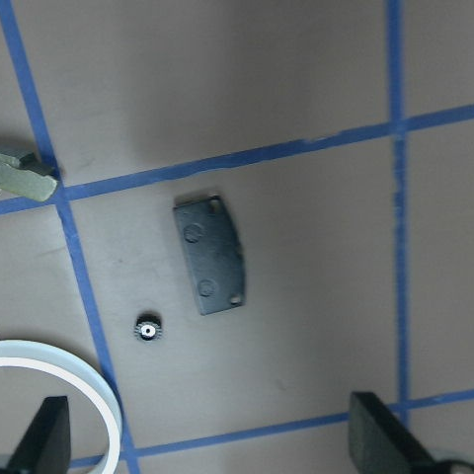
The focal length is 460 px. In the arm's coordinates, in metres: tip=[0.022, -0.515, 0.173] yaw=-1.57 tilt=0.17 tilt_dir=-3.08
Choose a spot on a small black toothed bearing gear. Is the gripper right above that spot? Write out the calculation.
Small black toothed bearing gear: at (149, 330)
Spot straight below the gripper: (185, 250)
Offset right in the image ≈ -0.030 m
Offset up in the image ≈ -0.067 m
Image right, in the arm's axes = (cos(yaw), sin(yaw)) = (cos(-1.57), sin(-1.57)) = (0.001, -1.000)
Image up, in the arm's axes = (-sin(yaw), cos(yaw)) = (1.000, 0.001)
Move = offset right × image right + offset up × image up = -0.030 × (0.001, -1.000) + (-0.067) × (1.000, 0.001) = (-0.067, 0.030) m
New position = tip + move = (0.022, -0.515) + (-0.067, 0.030) = (-0.045, -0.485) m
Distance to move = √((-0.067)² + 0.030²) = 0.073 m
Lined up (within 0.02 m)? 0.073 ≥ 0.02, so no
